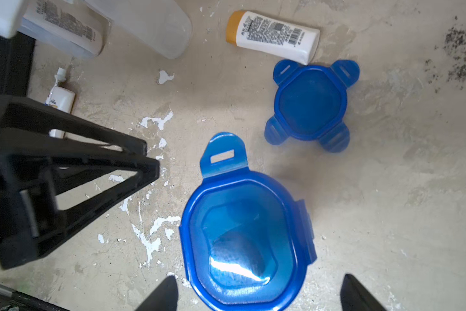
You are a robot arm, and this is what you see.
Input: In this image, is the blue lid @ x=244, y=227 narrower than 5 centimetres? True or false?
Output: false
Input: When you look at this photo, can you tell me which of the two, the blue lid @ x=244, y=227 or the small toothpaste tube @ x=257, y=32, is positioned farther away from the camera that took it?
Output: the small toothpaste tube
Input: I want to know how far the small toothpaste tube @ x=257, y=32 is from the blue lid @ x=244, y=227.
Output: approximately 0.23 metres
